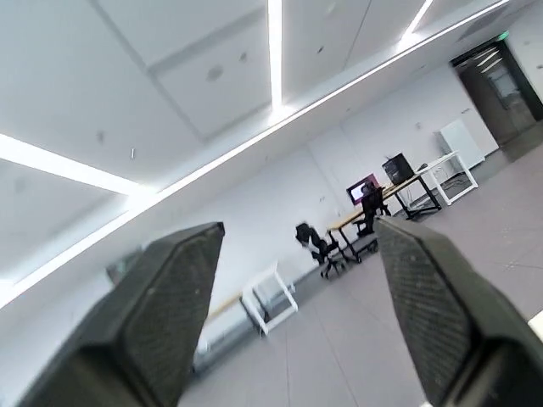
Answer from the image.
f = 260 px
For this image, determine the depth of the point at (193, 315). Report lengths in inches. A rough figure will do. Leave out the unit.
3

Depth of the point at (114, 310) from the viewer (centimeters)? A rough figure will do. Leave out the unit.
5

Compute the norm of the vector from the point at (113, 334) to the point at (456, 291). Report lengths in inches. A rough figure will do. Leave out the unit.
3

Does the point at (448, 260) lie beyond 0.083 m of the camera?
No

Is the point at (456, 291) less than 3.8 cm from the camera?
No

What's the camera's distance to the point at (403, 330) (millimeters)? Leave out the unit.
79

